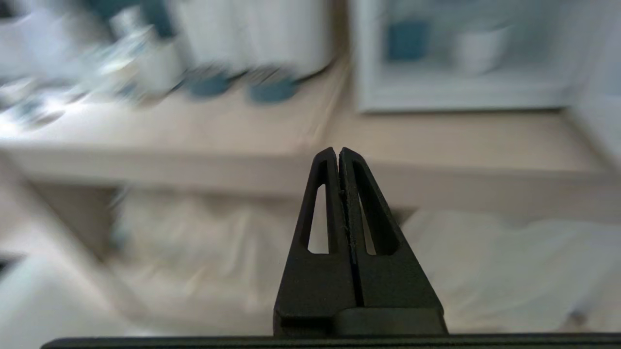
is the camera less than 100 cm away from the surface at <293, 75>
Yes
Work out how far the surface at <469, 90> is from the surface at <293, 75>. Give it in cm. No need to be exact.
36
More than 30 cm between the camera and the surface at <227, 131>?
Yes
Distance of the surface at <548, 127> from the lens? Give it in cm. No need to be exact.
50
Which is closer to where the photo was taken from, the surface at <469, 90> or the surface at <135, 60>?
surface at <469, 90>
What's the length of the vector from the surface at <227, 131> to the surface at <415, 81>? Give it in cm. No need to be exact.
37
